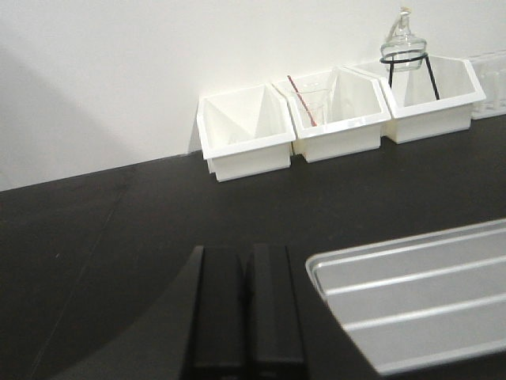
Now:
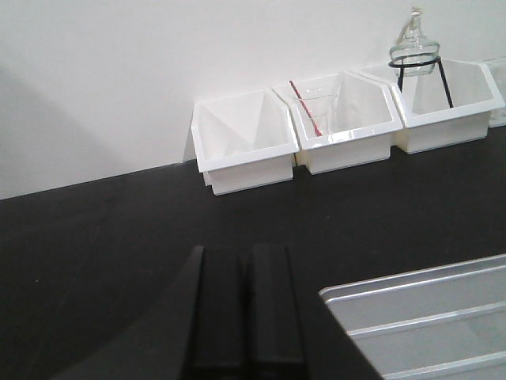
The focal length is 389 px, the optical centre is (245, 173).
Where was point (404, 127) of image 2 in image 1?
[392, 118]
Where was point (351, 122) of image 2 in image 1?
[345, 114]
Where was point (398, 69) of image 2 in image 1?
[388, 65]
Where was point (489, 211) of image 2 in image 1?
[464, 192]
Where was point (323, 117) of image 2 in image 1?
[319, 110]
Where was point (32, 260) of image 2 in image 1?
[53, 239]
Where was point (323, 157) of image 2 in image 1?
[318, 146]
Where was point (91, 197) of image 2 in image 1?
[103, 184]
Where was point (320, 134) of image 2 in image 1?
[316, 124]
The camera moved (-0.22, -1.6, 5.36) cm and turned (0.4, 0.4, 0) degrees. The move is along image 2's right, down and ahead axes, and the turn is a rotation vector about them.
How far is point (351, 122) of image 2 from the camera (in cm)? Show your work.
Same point in image 1: (345, 114)
Lens distortion: small
With the camera's turn undone = (345, 114) rotated by (-0.4, -0.4, 0) degrees = (342, 117)
Shift in x = 342 - 351 = -9 px, too small to triangulate
Estimated depth ≈ 74.8 cm
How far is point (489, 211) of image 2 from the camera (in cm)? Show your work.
Same point in image 1: (464, 192)
Lens distortion: small
With the camera's turn undone = (464, 192) rotated by (-0.4, -0.4, 0) degrees = (461, 195)
Shift in x = 461 - 489 = -28 px
Pixels from centre = 461 - 245 = 216 px
Depth = (focal length × move right - pixels from centre × move ahead) / shift = (389 × (-0.22) - 216 × 5.36) / (-28) = (-85.58 - 1157.76) / (-28) = -1243.34 / (-28) = 44.4 cm
